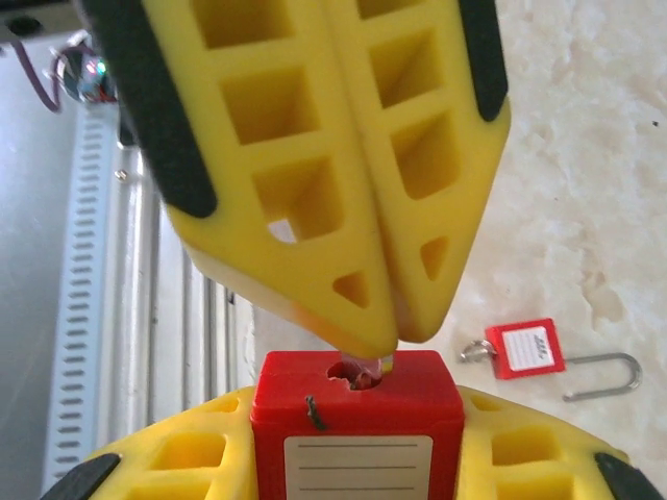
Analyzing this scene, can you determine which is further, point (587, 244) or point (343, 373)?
point (587, 244)

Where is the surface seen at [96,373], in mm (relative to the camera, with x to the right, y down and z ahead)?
(-195, 98, 334)

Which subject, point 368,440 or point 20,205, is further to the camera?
point 20,205

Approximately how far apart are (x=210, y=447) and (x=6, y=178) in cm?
45.0

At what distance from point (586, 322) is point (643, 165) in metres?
0.14

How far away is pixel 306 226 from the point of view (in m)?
0.07

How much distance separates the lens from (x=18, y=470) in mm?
322

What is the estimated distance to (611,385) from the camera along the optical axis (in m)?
0.30

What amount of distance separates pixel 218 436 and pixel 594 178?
372 millimetres

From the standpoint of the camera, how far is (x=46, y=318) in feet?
1.15

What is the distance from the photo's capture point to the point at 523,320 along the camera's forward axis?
316 millimetres

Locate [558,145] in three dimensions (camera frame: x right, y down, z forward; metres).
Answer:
(0.193, -0.094, 0.349)

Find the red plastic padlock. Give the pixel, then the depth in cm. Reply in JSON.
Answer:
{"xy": [357, 400], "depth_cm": 7.1}

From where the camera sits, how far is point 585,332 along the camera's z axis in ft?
1.02

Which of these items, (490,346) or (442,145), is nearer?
(442,145)

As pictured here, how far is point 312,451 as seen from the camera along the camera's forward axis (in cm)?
6.4

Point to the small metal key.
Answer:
[368, 366]

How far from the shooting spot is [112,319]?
0.34 m

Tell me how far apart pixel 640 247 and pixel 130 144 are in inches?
17.68
